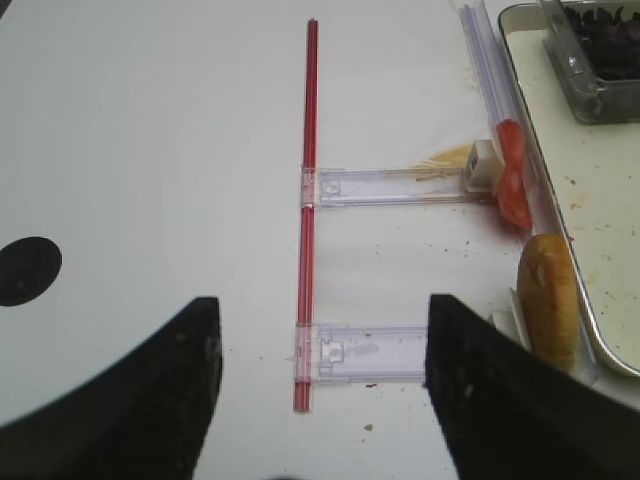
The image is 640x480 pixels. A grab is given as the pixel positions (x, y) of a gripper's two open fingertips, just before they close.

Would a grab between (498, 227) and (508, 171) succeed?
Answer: No

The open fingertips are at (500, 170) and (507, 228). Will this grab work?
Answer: No

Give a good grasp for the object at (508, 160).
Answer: [[451, 180], [534, 181]]

